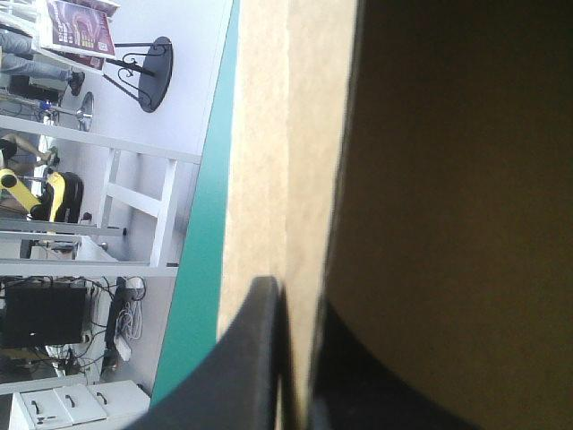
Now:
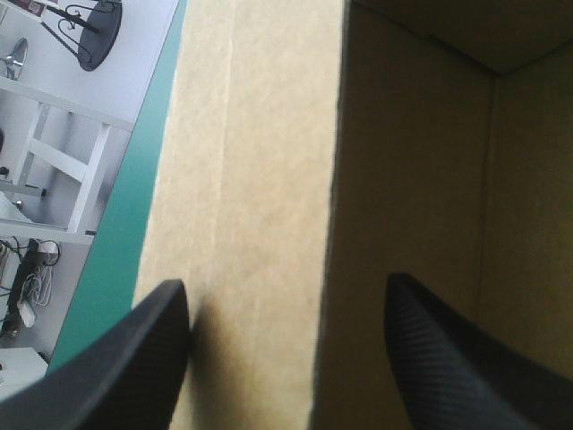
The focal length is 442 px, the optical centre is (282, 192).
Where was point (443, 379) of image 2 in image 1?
on the gripper
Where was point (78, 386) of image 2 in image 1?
on the gripper
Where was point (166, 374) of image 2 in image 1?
on the gripper
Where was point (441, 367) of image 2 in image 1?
on the gripper
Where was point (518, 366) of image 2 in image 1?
on the gripper
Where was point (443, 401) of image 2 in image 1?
on the gripper
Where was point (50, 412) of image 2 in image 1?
on the gripper
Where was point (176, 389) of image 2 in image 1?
on the gripper
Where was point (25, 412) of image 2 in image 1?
on the gripper
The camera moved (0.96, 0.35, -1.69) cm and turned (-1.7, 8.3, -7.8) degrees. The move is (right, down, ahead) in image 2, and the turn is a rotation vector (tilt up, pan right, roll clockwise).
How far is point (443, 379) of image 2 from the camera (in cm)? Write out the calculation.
In image 1: it moves with the camera, so can't triangulate
Depth ≈ 8.2 cm
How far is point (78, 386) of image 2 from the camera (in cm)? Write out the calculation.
In image 1: it moves with the camera, so can't triangulate
Depth ≈ 7.1 cm
